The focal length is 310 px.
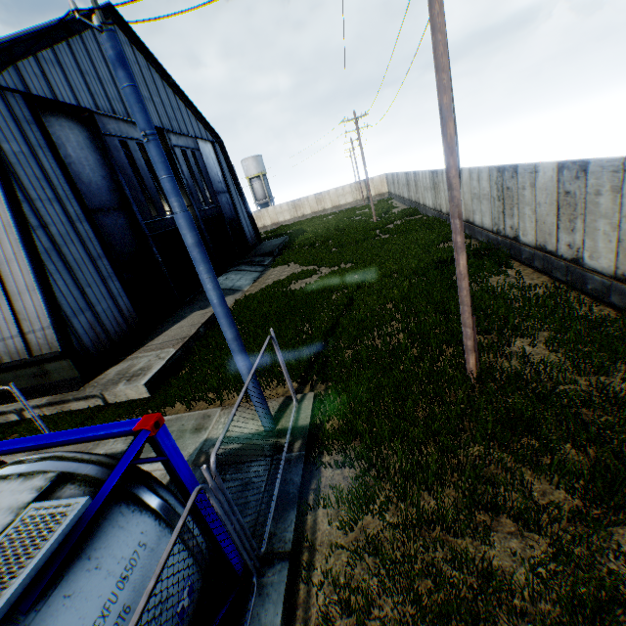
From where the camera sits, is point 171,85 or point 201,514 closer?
point 201,514

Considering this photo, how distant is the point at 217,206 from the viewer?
27047 millimetres

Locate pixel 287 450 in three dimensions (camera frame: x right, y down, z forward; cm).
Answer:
(-56, 295, 672)

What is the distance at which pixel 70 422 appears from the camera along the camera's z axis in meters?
10.5

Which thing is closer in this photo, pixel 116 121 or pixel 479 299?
pixel 479 299

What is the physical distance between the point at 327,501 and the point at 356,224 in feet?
99.0

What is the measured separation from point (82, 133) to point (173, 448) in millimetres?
18117

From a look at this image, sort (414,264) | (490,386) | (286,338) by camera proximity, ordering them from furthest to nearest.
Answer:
1. (414,264)
2. (286,338)
3. (490,386)

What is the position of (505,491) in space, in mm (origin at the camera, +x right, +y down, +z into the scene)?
(2768, 2571, 4508)

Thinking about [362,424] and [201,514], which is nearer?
[201,514]

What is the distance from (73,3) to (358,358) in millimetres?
8724

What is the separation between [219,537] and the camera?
4.27 m

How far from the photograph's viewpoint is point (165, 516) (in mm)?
3527

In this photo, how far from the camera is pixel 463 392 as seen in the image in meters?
7.04

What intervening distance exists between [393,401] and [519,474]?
270 centimetres

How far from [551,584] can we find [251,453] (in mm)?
5270

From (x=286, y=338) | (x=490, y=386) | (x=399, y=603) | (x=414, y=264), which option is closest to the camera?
(x=399, y=603)

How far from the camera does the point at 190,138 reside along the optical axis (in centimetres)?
2473

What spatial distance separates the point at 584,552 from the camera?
4008mm

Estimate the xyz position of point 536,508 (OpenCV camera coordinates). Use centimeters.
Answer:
(305, 266, 427)

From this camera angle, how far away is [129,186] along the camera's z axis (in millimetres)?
16719

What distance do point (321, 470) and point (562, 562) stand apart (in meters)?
3.76

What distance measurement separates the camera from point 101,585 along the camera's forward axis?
2.77 m
